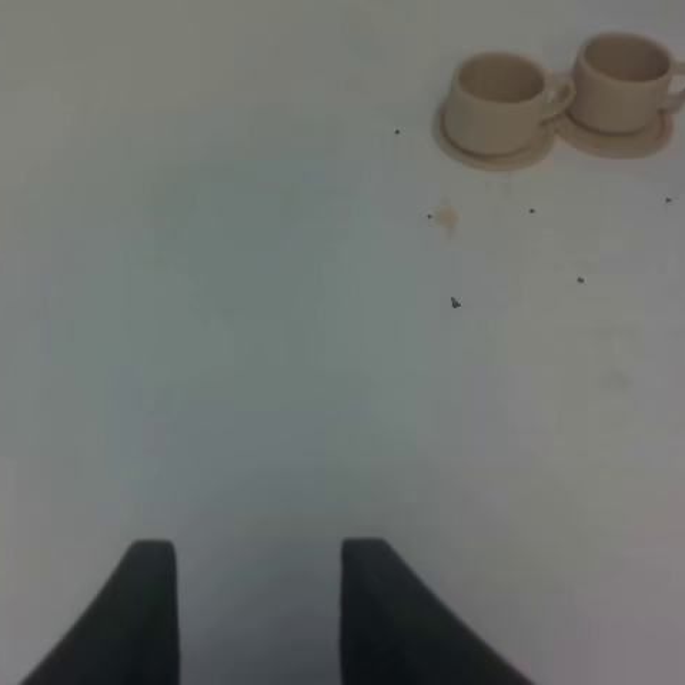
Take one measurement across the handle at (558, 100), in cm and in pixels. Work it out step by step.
True size: about 2.5 cm
Opposite edges: (557, 116), (562, 74)
Size in pixels = sqrt((562 - 557)^2 + (116 - 74)^2) = 42 px
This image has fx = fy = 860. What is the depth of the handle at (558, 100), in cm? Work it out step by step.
Depth = focal length * true size / size in pixels = 860 * 2.5 / 42 = 51.2 cm
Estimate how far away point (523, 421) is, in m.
0.40
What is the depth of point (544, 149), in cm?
51.5
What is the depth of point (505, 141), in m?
0.50
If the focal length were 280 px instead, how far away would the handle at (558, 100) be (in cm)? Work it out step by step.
Depth = focal length * true size / size in pixels = 280 * 2.5 / 42 = 16.7 cm
